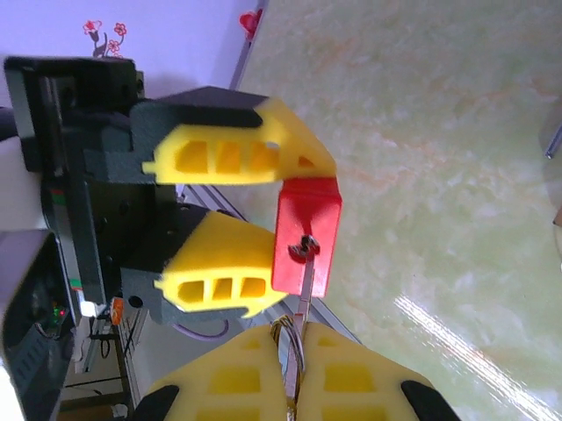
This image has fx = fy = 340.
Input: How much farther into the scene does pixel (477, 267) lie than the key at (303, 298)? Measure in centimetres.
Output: 17.4 centimeters
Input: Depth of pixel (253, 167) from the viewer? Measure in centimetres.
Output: 11.6 centimeters
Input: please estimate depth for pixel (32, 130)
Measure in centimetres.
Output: 10.3 centimeters
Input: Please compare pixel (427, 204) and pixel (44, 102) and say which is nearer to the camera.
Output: pixel (44, 102)
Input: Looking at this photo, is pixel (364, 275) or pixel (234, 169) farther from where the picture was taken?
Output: pixel (364, 275)
